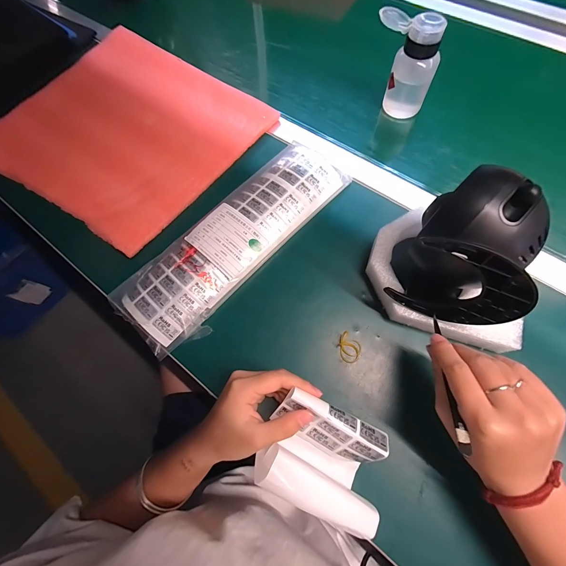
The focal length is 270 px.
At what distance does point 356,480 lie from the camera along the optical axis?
280 millimetres

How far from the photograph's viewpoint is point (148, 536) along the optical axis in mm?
223

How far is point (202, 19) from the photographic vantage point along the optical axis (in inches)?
28.31

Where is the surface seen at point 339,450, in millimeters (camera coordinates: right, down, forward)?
(54, 160, 262)

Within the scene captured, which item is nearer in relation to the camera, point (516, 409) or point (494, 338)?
point (516, 409)

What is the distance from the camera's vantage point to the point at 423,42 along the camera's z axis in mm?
358

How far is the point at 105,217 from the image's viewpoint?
0.41 m

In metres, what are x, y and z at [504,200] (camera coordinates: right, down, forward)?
(0.177, -0.066, 0.215)

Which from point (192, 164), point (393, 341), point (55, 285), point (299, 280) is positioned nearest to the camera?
point (393, 341)

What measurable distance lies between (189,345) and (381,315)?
0.780ft

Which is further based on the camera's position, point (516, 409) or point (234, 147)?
point (234, 147)

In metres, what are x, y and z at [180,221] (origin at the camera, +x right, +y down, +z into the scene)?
(-0.152, -0.092, 0.408)

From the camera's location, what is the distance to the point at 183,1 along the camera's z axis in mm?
681

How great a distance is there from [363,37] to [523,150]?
0.50 m

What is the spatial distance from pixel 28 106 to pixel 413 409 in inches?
30.00

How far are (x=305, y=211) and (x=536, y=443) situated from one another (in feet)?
1.04

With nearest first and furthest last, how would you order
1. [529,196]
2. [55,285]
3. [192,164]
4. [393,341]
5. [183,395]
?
[529,196]
[393,341]
[192,164]
[183,395]
[55,285]

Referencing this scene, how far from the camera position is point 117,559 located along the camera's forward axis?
20.3 cm

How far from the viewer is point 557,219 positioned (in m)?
0.36

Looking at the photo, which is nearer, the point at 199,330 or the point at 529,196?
the point at 529,196

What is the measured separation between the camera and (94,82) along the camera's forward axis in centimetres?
47.8

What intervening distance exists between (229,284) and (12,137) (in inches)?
18.56

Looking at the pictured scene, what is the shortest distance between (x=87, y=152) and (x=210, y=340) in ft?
1.28
